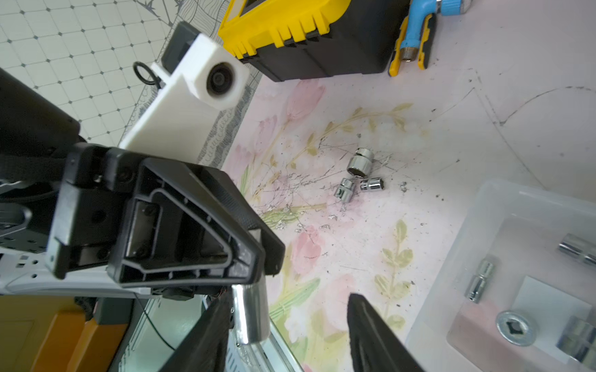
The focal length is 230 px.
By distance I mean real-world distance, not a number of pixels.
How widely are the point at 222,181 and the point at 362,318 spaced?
0.360ft

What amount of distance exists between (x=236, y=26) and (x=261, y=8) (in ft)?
0.34

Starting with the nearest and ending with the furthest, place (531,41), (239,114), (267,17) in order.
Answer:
(531,41)
(267,17)
(239,114)

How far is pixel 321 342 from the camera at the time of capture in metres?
0.32

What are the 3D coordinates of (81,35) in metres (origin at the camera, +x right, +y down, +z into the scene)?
(-0.469, -0.303, 0.458)

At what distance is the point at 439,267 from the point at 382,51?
0.949 ft

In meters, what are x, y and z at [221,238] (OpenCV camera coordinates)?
(-0.037, 0.024, 0.111)

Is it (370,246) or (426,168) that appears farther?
(370,246)

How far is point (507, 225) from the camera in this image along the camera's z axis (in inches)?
8.95

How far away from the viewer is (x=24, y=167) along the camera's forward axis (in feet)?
0.43

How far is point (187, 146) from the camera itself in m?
0.16

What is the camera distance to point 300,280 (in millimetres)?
371

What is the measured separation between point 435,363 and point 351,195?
0.623 feet

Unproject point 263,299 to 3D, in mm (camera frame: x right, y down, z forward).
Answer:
(-19, 55, 121)

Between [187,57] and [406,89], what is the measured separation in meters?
0.31

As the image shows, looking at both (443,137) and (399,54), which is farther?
(399,54)

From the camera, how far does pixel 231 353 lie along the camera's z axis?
1.379 feet

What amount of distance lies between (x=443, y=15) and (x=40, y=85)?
2.492ft

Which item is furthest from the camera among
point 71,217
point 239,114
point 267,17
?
point 239,114

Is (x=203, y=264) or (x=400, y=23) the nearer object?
(x=203, y=264)

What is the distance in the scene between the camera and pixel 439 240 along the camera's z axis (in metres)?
0.26

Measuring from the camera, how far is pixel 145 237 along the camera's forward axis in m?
0.12

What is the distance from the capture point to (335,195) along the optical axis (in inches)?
13.67
